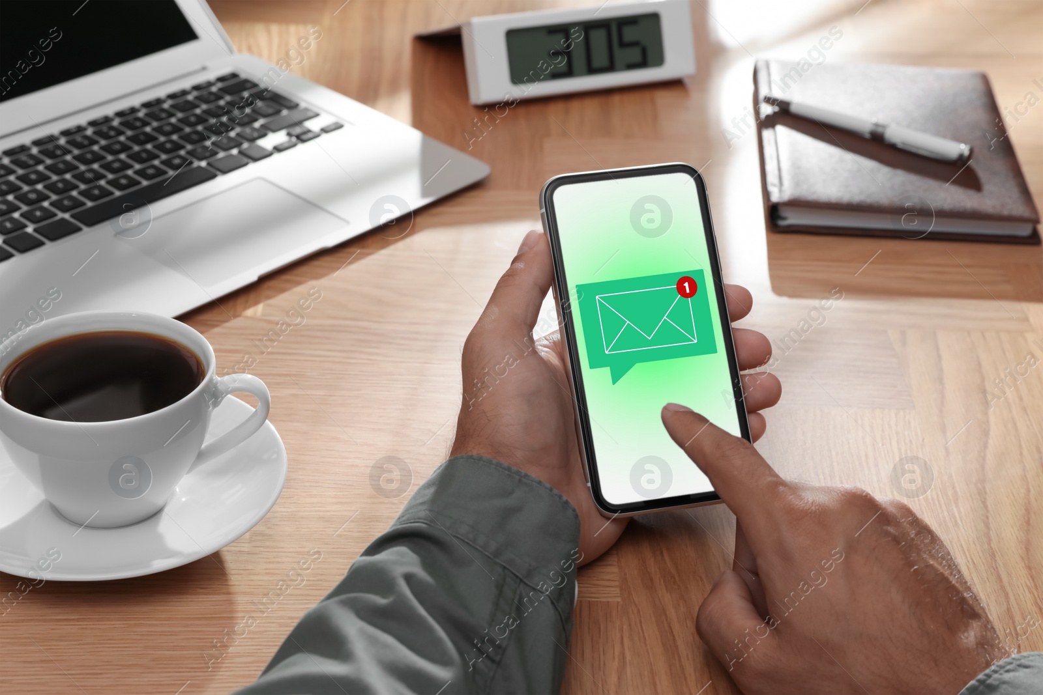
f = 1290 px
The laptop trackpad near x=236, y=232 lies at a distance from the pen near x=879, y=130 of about 0.351 meters.
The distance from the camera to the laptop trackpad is 0.617 meters.
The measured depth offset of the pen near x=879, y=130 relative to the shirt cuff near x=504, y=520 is 0.228 meters.
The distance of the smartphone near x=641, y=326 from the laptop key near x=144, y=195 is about 0.260 meters.
